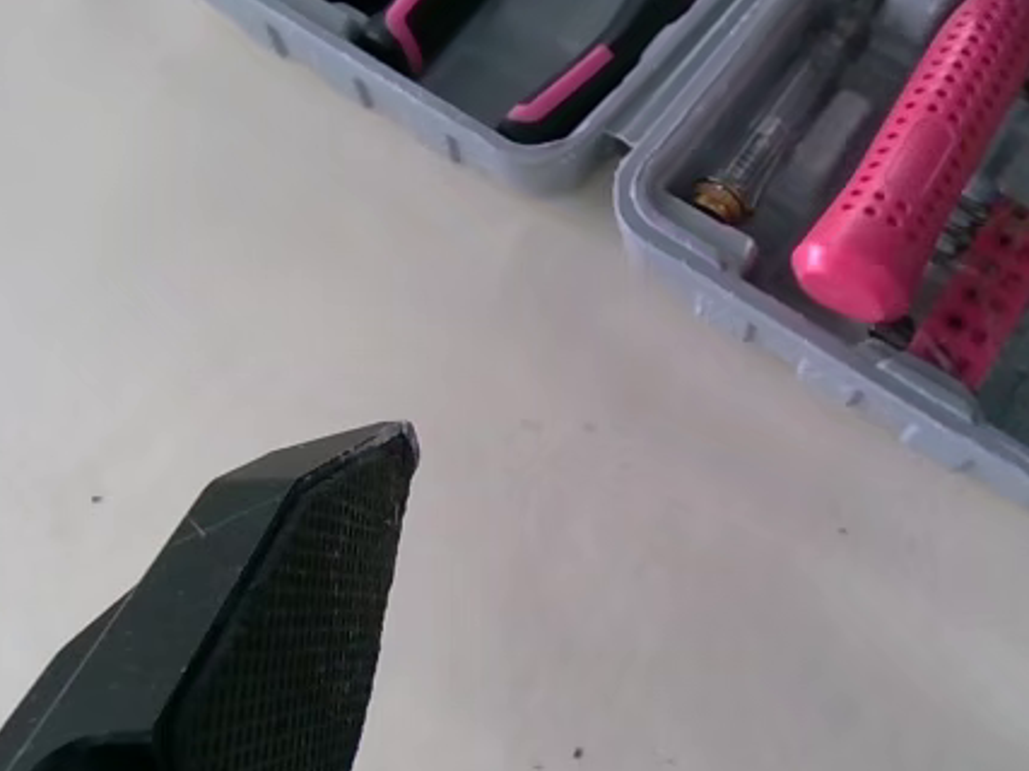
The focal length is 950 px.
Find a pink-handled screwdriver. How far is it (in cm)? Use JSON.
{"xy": [859, 261], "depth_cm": 18.6}
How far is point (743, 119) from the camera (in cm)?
21.3
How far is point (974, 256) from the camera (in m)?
0.203
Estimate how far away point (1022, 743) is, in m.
0.183
